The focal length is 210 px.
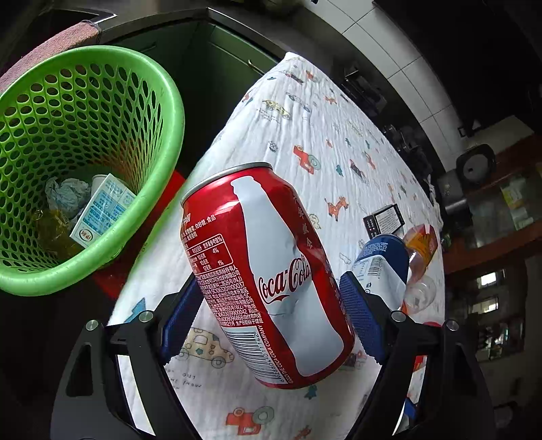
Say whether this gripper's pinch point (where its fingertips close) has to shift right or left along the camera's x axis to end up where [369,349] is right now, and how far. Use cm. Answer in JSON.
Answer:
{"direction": "right", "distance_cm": 4.1}

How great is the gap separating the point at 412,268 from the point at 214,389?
290mm

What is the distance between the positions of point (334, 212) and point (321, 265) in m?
0.17

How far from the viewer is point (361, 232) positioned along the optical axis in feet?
0.91

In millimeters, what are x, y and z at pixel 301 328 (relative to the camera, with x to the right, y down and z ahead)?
(12, 47, 80)

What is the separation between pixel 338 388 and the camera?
16.8 cm

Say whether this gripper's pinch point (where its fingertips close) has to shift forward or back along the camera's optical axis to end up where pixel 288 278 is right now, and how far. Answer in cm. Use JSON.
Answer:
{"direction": "back", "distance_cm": 5.0}

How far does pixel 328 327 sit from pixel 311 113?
32.8 centimetres

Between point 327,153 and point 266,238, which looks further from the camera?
point 327,153

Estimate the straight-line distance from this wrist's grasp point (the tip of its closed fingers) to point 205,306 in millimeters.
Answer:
56

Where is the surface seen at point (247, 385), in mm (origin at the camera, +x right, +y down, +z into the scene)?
(-20, 131, 125)

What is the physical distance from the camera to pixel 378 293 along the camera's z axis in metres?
0.17

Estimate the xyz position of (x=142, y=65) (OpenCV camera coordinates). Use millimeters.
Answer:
(-146, -172, 151)

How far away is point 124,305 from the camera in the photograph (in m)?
0.10

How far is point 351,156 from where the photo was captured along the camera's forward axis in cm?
34.2

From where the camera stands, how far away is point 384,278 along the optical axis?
0.594 ft

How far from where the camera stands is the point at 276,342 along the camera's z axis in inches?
3.03

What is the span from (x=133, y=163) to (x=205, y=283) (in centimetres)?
28.1

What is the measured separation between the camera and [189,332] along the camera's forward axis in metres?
0.12

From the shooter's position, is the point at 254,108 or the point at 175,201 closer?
the point at 175,201

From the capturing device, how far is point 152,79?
0.16 m

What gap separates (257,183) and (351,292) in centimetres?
7.3

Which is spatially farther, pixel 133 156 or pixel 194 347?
pixel 133 156

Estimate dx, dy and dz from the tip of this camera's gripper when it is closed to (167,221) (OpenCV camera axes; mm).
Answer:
(-78, -33, 10)

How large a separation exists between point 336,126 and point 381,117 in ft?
1.73

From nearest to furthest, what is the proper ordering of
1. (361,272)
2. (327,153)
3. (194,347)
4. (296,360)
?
(296,360)
(194,347)
(361,272)
(327,153)

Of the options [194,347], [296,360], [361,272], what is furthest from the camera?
[361,272]
